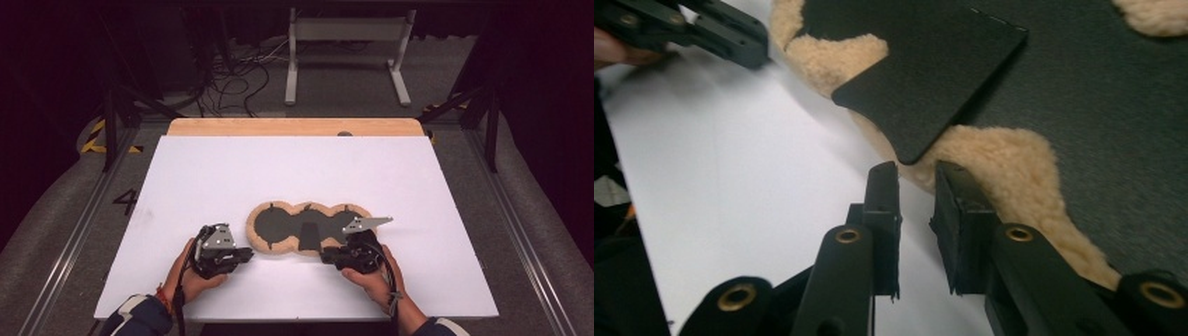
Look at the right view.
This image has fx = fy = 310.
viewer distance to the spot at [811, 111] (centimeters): 17.7
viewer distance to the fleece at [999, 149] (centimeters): 9.7
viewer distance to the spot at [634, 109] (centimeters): 23.9
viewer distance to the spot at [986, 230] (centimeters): 7.3
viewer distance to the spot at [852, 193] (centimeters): 14.5
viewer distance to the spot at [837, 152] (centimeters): 15.9
